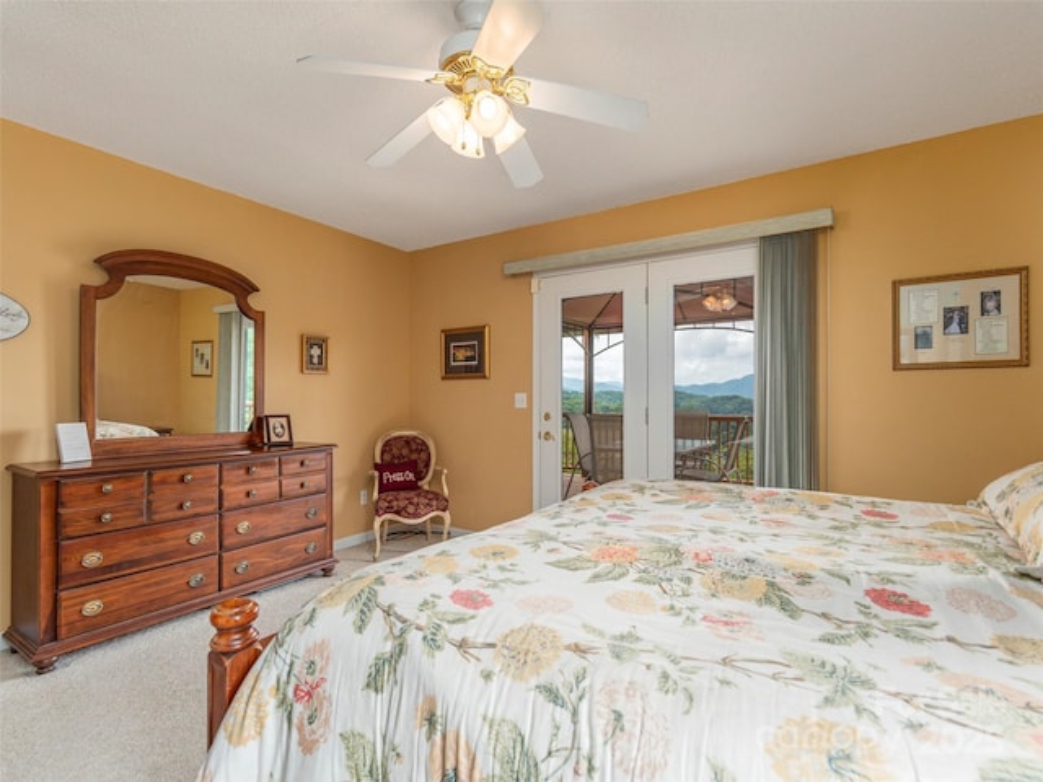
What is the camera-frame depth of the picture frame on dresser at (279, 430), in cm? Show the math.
Edge pixels: (277, 414), (277, 446)
Actual span parallel to the image plane ≈ 22.1 cm
Span in the image = 446 - 414 = 32 px
Focal length ≈ 510 px
Depth = focal length · actual span / span in the image = 510 · 22.1 / 32 = 352.2 cm
